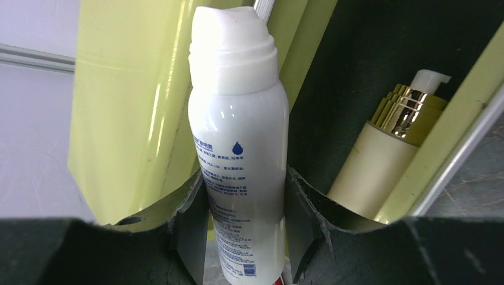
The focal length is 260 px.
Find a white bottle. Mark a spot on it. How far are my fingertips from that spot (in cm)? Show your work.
Where the fingertips would meet: at (247, 172), depth ≈ 15.0 cm
White bottle: at (238, 119), depth ≈ 9.3 cm
Forward = object depth − fingertip depth = 9.3 − 15.0 = -5.7 cm
Right of the fingertips ≈ -0.3 cm
Down from the fingertips ≈ -2.5 cm
Total distance = √(forward² + right² + down²) = √((-5.7)² + (-0.3)² + (-2.5)²) = 6.2 cm
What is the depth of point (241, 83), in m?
0.089
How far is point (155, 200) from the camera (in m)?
0.164
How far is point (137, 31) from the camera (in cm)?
14.6
